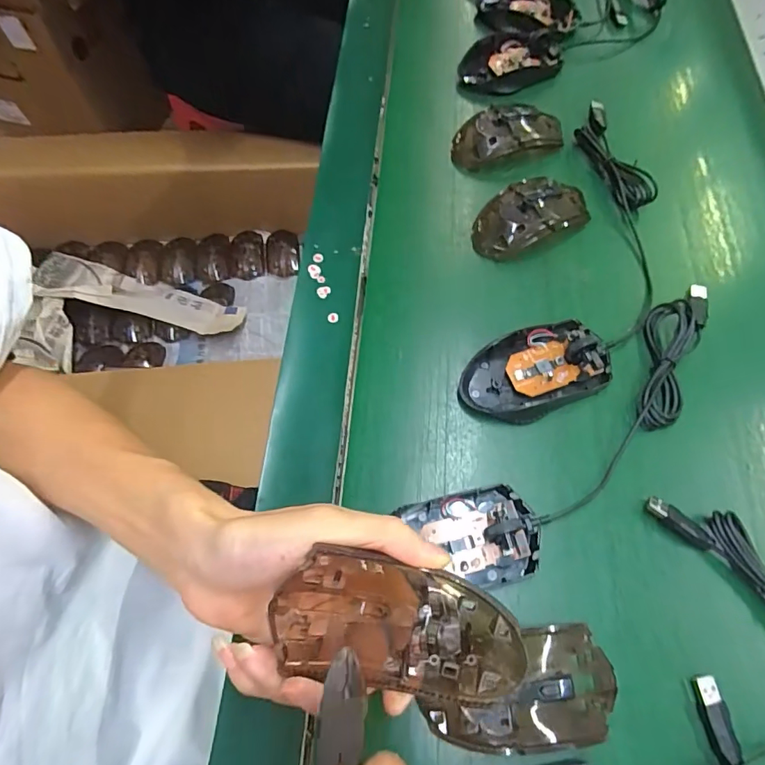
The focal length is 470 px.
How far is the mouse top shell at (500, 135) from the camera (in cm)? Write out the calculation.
Opposite edges: (450, 155), (559, 121)
Actual size: about 10.5 cm
Apparent size = sqrt((559 - 450)^2 + (155 - 121)^2) = 114 px
Depth = focal length * actual size / apparent size = 470 * 10.5 / 114 = 43.3 cm
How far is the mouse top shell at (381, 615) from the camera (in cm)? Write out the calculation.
Opposite edges: (268, 606), (524, 649)
Actual size: about 11.9 cm
Apparent size = sqrt((524 - 268)^2 + (649 - 606)^2) = 260 px
Depth = focal length * actual size / apparent size = 470 * 11.9 / 260 = 21.5 cm
